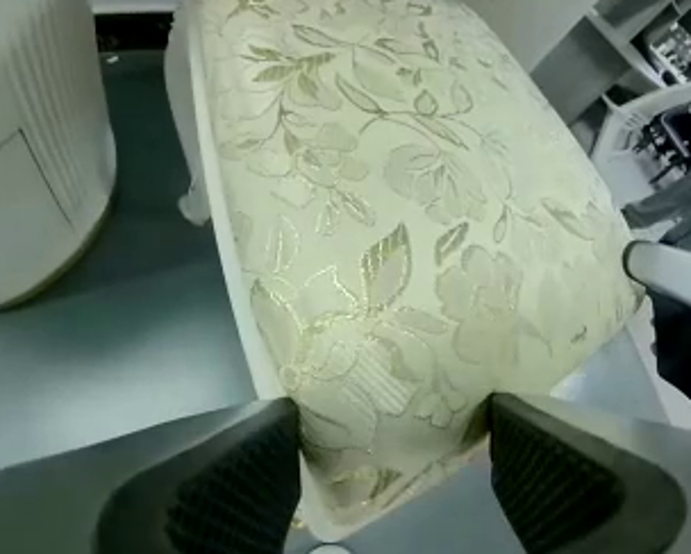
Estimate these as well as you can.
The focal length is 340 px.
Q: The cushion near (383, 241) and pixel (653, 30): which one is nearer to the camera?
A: the cushion near (383, 241)
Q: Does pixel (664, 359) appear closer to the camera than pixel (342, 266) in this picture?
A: no
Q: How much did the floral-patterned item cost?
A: Can't tell from the photo.
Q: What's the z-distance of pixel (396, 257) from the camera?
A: roughly 11.2 centimeters
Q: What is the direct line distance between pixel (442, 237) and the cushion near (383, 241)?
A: roughly 2.2 centimeters
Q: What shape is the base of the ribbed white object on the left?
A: Rounded
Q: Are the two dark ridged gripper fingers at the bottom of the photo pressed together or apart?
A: The two gripper fingers are apart, with the patterned item between them.
